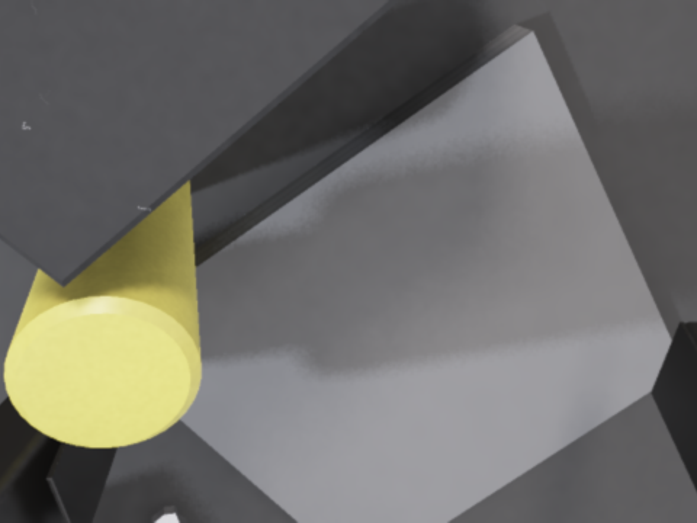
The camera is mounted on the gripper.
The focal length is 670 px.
the point at <536, 63> vs the tile seen at <424, 305>, which is further away Answer: The tile seen at <424, 305>
Who's closer to the camera, the cylinder seen at <113, 339> or the point at <604, 228>? Answer: The cylinder seen at <113, 339>
What is the depth value of the point at <623, 305>? Answer: 16.3 centimetres
Guess how far the point at <540, 143> is from the lens. Answer: 13.7 centimetres
Camera-to-point at <386, 37> range? Answer: 12.8 centimetres
Let me check the distance from the point at <536, 63> to the cylinder seen at <113, 339>. Answer: 9.7 centimetres
Could you estimate how far the point at <389, 180> is from the camera? Answer: 13.3 centimetres
